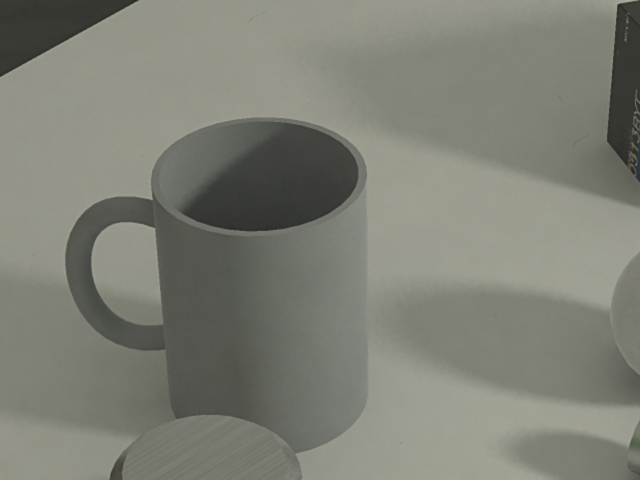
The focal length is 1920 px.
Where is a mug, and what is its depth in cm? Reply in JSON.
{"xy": [250, 290], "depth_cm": 68.3}
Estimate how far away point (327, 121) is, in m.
0.92
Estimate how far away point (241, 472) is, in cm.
52.3
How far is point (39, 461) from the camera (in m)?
0.73
